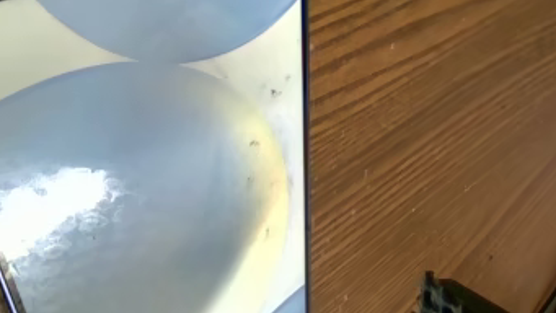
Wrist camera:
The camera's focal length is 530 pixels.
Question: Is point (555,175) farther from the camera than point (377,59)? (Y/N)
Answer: Y

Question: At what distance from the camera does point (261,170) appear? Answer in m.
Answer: ~0.134 m

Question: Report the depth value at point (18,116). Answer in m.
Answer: ~0.083 m

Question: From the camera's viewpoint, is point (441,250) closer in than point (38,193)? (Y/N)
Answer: N

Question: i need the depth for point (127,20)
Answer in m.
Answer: ~0.090 m

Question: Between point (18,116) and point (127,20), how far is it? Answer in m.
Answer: ~0.025 m

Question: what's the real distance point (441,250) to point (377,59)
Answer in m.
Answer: ~0.123 m

